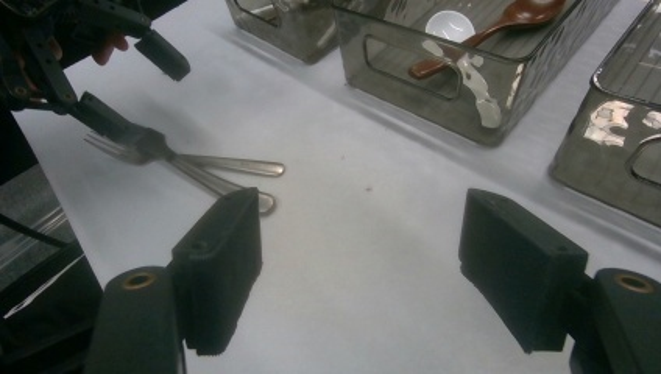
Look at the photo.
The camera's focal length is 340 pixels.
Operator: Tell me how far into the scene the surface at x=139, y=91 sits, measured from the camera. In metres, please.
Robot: 0.378 metres
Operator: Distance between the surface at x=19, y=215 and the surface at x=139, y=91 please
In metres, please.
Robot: 1.298 metres
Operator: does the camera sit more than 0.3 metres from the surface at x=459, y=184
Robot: no
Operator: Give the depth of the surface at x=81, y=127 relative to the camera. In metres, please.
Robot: 0.358 metres
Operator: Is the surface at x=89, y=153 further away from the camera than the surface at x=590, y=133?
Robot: yes
